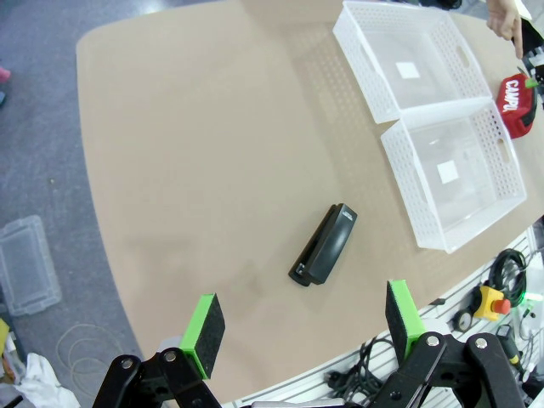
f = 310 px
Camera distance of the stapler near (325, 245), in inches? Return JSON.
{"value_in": 14.9}
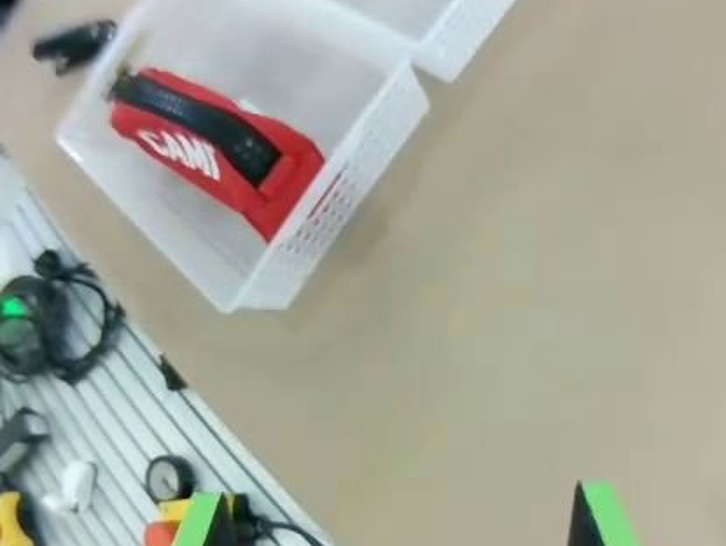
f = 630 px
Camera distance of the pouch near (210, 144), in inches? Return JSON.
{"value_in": 16.6}
